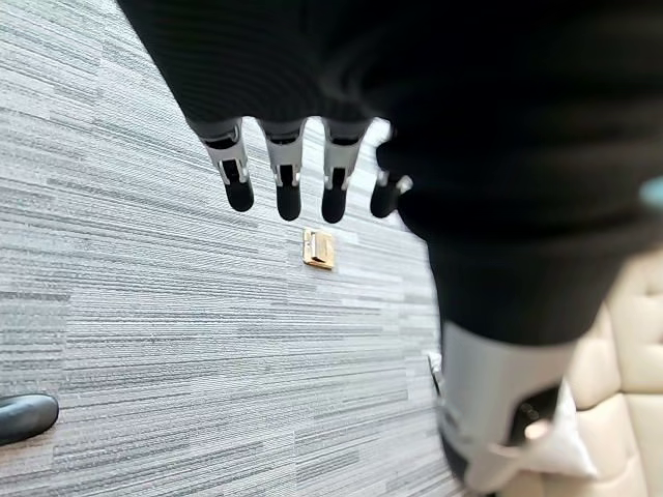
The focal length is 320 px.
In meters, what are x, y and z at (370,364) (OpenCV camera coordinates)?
(0.090, 0.279, 0.928)

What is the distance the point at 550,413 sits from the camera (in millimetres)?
65

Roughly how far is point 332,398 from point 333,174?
0.76 m

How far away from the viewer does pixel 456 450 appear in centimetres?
7.9

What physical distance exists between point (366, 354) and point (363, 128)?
86.8 centimetres

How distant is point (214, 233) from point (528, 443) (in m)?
0.71

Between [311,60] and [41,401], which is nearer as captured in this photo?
[311,60]

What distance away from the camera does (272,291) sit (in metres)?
0.77

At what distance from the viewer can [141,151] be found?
631 mm

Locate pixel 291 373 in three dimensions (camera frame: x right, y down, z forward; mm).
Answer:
(-111, 248, 761)

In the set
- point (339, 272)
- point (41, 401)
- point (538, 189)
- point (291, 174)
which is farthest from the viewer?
point (339, 272)

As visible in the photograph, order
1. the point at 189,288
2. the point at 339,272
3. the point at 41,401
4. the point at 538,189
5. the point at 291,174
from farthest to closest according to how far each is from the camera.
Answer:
1. the point at 339,272
2. the point at 189,288
3. the point at 41,401
4. the point at 291,174
5. the point at 538,189

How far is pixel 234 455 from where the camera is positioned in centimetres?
64.5

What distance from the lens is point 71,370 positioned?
0.50 meters

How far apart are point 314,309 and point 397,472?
533 mm

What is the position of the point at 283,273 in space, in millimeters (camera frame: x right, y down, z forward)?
(-136, 15, 793)

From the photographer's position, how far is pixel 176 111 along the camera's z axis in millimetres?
684

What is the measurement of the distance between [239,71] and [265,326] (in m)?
0.70

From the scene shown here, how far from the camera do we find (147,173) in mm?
633

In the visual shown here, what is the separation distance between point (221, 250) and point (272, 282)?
0.14 meters

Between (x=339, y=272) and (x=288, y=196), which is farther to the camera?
(x=339, y=272)

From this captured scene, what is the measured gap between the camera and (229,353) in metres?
0.67
